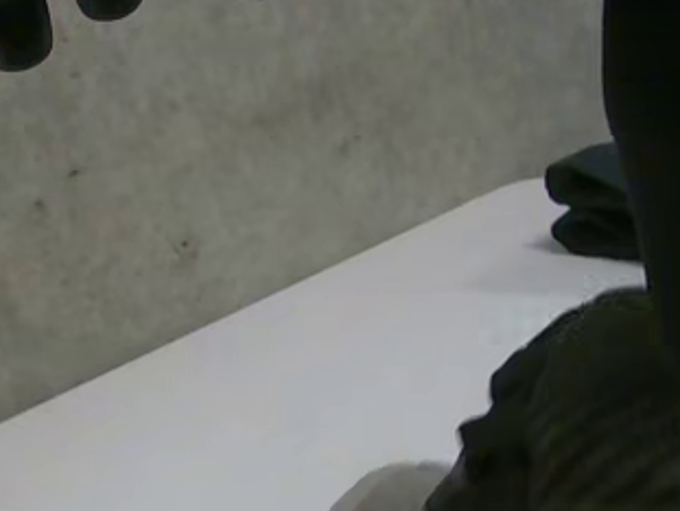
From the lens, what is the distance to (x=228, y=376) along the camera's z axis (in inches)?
24.90

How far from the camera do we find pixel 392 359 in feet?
1.93

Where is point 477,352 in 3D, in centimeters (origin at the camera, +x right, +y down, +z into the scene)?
(8.9, 6.4, 56.7)

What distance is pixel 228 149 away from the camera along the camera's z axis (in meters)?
0.79

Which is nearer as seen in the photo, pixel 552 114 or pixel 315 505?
pixel 315 505

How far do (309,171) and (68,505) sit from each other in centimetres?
44.0

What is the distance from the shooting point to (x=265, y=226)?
2.674 feet

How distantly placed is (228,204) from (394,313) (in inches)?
8.08

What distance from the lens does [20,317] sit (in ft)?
2.21

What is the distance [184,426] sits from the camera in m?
0.56

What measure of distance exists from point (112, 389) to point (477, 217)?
0.42 meters

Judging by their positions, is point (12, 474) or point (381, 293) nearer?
point (12, 474)

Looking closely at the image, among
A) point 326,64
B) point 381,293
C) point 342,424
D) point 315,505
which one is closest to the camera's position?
point 315,505

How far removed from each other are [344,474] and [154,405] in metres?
0.21

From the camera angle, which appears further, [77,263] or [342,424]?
[77,263]

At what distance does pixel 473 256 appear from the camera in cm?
77.4

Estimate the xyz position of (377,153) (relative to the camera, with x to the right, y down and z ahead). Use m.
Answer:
(0.037, -0.103, 0.895)

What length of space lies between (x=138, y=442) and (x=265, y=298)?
0.28 meters

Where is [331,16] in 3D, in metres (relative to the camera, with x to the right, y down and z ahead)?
(-0.010, -0.229, 0.846)

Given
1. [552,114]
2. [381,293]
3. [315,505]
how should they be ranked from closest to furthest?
[315,505] → [381,293] → [552,114]

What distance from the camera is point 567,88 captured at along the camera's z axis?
1.07m

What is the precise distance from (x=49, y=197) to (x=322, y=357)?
10.23 inches

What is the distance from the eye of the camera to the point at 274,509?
0.43m
